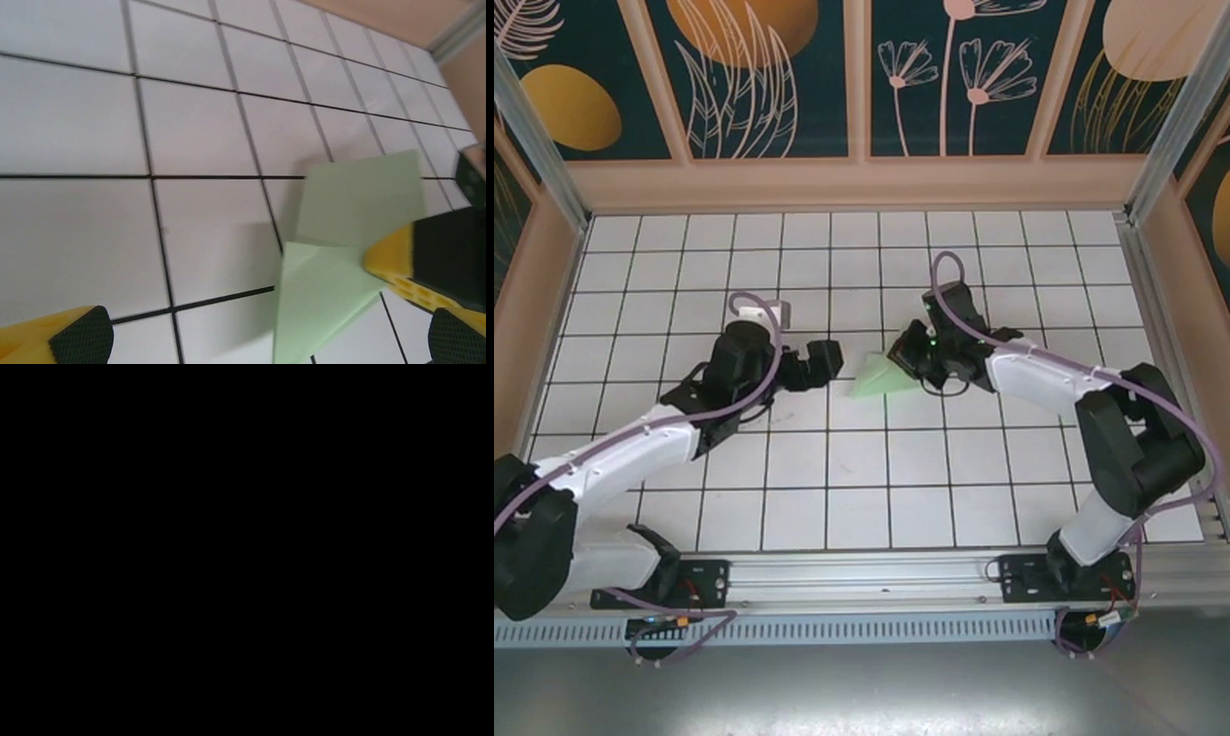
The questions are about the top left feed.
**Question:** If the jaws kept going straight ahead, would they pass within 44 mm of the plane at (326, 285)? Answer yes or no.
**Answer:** No

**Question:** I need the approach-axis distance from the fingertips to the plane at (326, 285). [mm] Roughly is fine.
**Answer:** Along the tool axis, the plane at (326, 285) sits beyond the tool tip by 101 mm.

